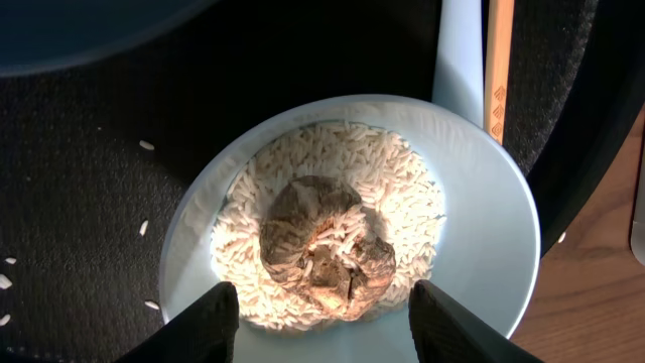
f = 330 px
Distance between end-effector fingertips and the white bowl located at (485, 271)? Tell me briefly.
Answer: 6.8 cm in a straight line.
